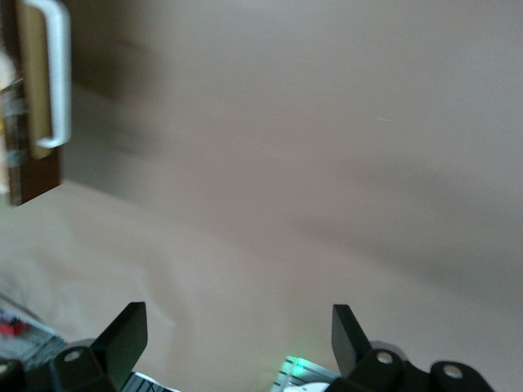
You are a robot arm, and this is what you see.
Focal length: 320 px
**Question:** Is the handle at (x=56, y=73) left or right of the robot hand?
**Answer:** left

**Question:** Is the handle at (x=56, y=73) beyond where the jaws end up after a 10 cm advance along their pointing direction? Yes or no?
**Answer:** yes

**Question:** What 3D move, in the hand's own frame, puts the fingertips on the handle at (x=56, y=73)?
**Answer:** 22.7 cm left, 18.0 cm up, 22.4 cm forward

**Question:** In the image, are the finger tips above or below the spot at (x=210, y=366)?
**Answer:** above

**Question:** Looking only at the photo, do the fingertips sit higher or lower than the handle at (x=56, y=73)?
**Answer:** lower

